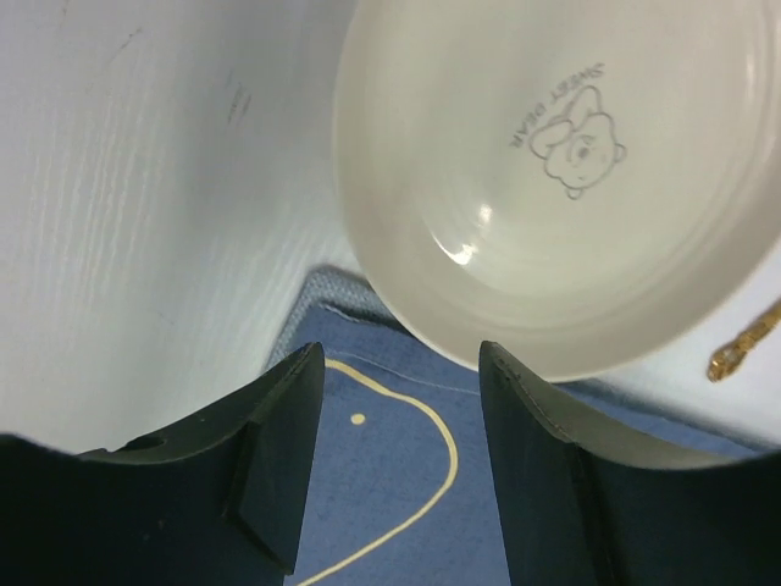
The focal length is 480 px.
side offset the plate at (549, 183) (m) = 0.062 right
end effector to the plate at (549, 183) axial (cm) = 8.2
